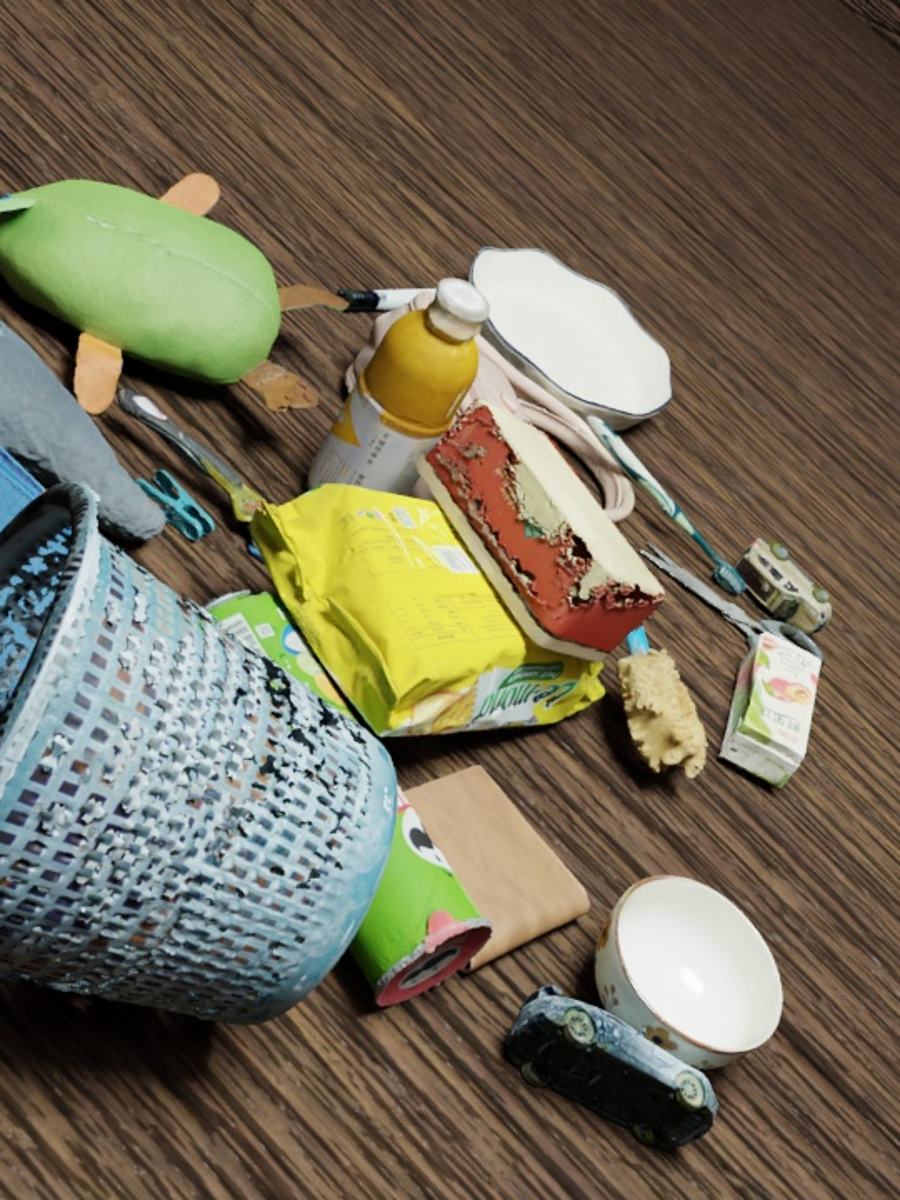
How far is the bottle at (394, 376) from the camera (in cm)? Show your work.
Opposite edges: (465, 280), (357, 486)
Real span ≈ 15.3 cm
Span in pixels = √((465 − 357)² + (486 − 280)²) = 233 px
Focal length ≈ 1530 px
Depth = focal length × real span ÷ span in pixels = 1530 × 15.3 ÷ 233 = 100.5 cm
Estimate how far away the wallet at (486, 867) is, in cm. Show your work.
Opposite edges: (467, 767), (531, 941)
Real span ≈ 10.8 cm
Span in pixels = √((531 − 467)² + (941 − 767)²) = 185 px
Depth = focal length × real span ÷ span in pixels = 1530 × 10.8 ÷ 185 = 89.3 cm
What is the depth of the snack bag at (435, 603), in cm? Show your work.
Opposite edges: (296, 496), (533, 726)
Real span ≈ 20.4 cm
Span in pixels = √((533 − 296)² + (726 − 496)²) = 330 px
Depth = focal length × real span ÷ span in pixels = 1530 × 20.4 ÷ 330 = 94.6 cm
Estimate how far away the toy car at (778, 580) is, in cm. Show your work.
Opposite edges: (747, 548), (822, 628)
Real span ≈ 8.9 cm
Span in pixels = √((822 − 747)² + (628 − 548)²) = 110 px
Depth = focal length × real span ÷ span in pixels = 1530 × 8.9 ÷ 110 = 123.8 cm
